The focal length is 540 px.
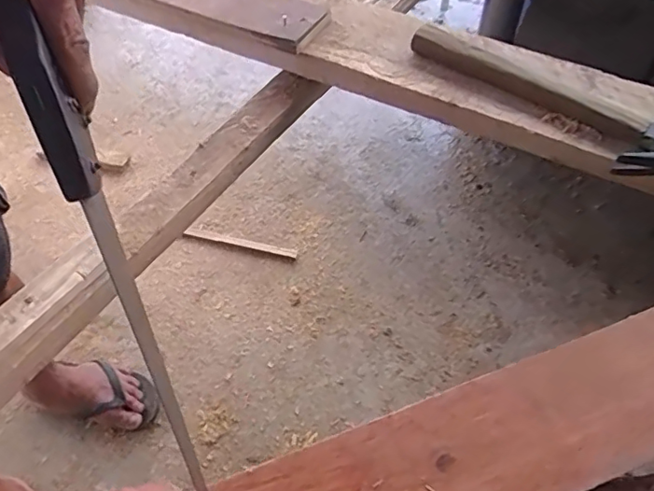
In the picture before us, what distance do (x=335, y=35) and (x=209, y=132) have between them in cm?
79.7

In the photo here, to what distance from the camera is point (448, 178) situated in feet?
4.519

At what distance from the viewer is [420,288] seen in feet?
3.780

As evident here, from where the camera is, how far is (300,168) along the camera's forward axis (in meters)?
1.390

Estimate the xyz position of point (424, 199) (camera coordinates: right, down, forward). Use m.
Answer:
(0.234, -0.112, 1.329)

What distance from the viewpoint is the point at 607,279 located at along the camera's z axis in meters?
1.133

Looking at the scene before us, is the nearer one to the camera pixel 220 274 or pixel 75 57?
pixel 75 57

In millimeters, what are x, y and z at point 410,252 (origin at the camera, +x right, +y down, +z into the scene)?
(184, 16, 1220)

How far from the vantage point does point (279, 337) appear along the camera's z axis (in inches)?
42.62

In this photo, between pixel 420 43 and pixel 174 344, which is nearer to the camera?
pixel 420 43

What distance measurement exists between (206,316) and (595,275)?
2.644 ft

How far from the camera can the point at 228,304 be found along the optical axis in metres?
1.133

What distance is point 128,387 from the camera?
97.7cm

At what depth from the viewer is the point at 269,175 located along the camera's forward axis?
4.536ft

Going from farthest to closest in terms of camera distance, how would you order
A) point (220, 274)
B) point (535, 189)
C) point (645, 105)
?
point (535, 189) → point (220, 274) → point (645, 105)

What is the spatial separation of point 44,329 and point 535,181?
1.166 m

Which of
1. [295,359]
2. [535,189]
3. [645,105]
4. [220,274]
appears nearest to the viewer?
[645,105]

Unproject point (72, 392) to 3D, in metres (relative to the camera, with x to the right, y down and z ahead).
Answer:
(-0.437, 0.252, 0.919)

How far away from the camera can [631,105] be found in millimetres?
663

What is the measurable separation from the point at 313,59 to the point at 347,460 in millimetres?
538

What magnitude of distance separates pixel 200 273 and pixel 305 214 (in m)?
0.284

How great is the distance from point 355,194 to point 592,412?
3.143 feet

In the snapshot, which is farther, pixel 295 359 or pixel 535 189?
pixel 535 189
